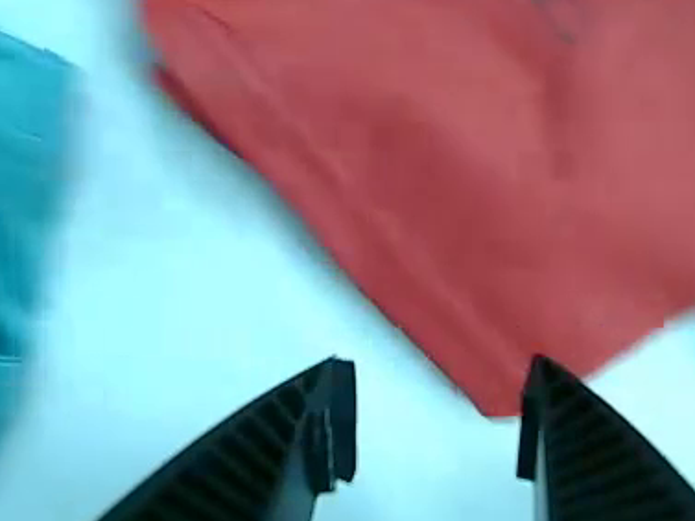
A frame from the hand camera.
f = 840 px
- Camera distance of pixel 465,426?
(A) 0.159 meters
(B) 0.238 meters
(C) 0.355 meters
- B
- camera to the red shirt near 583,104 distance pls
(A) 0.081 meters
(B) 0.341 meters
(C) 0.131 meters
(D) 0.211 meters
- D
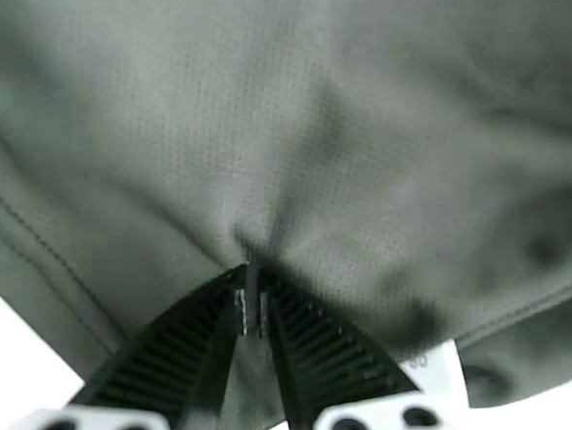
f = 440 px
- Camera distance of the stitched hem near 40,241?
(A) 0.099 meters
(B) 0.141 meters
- B
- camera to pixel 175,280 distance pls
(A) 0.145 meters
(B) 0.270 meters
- A
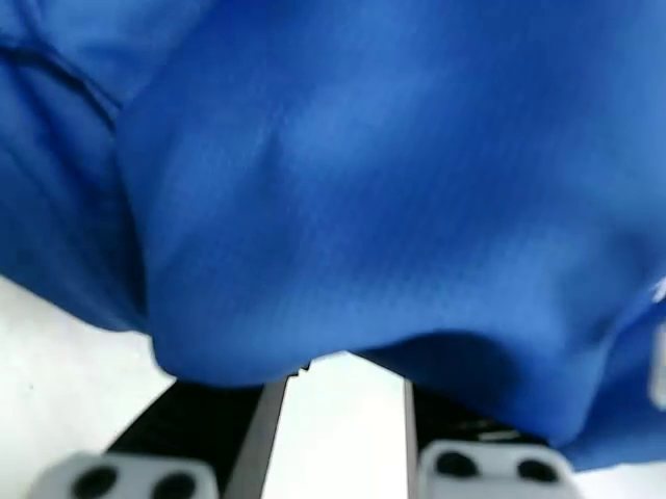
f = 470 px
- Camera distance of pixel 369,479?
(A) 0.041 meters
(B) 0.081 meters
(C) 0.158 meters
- C
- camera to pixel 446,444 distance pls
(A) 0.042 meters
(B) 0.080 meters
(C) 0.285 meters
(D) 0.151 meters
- B
